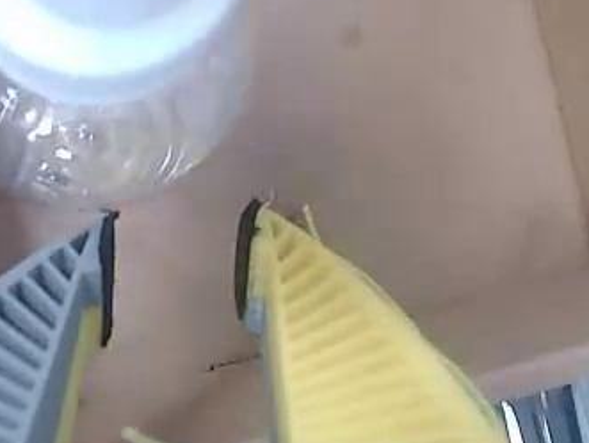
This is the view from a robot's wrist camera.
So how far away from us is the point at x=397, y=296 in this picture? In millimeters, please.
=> about 201 millimeters
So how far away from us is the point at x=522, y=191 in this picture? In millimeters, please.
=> about 211 millimeters
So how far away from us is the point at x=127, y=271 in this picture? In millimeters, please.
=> about 184 millimeters
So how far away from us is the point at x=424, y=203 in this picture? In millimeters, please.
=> about 204 millimeters
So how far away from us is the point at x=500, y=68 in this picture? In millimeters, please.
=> about 212 millimeters
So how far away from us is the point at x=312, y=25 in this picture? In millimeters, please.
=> about 200 millimeters
